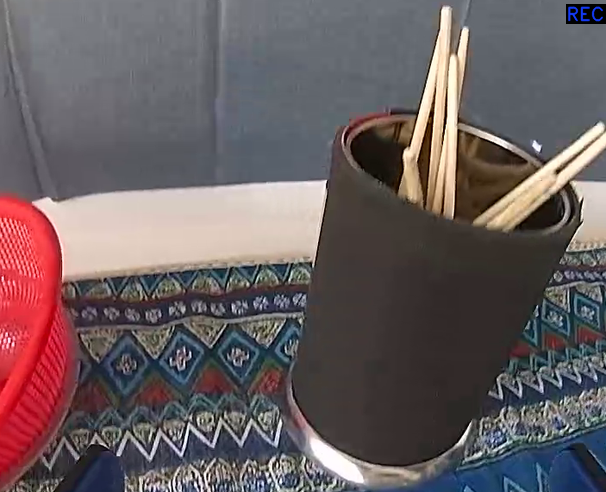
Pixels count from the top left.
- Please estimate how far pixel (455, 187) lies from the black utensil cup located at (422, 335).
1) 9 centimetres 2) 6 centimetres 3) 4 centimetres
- 1) 9 centimetres
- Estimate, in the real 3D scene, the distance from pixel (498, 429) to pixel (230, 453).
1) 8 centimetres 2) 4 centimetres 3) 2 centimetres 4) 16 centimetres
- 4) 16 centimetres
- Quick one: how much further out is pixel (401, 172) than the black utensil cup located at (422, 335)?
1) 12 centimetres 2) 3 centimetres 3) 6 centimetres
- 3) 6 centimetres
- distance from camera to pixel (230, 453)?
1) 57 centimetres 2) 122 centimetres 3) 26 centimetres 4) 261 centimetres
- 3) 26 centimetres
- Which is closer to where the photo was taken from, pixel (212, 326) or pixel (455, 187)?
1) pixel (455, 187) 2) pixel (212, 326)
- 1) pixel (455, 187)
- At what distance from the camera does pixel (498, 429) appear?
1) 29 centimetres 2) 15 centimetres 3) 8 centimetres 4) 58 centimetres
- 1) 29 centimetres
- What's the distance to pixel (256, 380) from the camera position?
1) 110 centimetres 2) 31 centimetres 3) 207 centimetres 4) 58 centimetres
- 2) 31 centimetres
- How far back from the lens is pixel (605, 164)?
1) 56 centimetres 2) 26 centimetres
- 1) 56 centimetres
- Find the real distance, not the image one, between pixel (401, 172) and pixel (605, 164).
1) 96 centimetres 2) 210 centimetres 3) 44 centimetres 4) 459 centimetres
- 3) 44 centimetres
